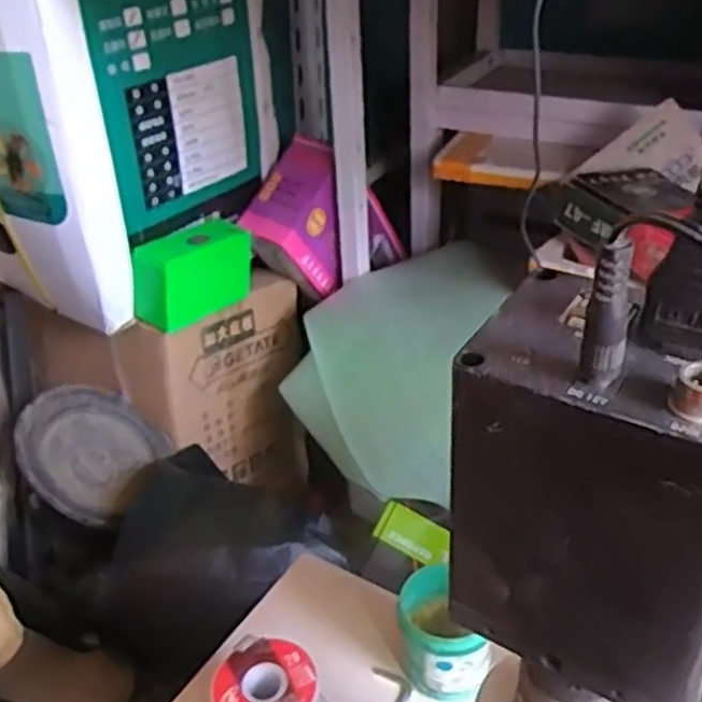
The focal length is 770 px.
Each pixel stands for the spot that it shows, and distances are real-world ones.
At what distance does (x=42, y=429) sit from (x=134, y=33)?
0.470 metres

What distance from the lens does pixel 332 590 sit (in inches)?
23.02

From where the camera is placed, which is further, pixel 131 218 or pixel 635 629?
pixel 131 218

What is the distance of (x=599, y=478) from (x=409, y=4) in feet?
3.387

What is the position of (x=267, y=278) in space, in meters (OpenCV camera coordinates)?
(-0.119, -0.103, 1.101)

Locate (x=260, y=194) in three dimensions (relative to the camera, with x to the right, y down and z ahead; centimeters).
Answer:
(-12.5, -21.4, 106.0)

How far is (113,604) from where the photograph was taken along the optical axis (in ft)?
2.743

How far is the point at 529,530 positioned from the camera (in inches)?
7.28

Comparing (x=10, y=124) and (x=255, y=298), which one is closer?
(x=10, y=124)

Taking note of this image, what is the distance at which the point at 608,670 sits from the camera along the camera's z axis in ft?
0.649

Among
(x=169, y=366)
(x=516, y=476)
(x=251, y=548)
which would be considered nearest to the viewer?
(x=516, y=476)

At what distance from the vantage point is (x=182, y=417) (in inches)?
40.72

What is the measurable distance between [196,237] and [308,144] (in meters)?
0.200

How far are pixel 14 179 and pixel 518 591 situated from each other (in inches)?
32.97

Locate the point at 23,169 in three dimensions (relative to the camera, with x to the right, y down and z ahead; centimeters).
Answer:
(-36.5, -20.1, 85.7)

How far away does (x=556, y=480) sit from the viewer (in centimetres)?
17.2

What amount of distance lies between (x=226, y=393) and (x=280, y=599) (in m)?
0.524

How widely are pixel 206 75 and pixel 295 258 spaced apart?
0.259 meters

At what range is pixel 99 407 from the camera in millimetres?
1000

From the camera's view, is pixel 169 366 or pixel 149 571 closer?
pixel 149 571

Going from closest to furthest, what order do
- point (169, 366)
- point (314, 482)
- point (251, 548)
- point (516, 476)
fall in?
1. point (516, 476)
2. point (251, 548)
3. point (169, 366)
4. point (314, 482)

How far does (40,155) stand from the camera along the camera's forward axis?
83.5cm

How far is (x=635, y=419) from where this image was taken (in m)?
0.154
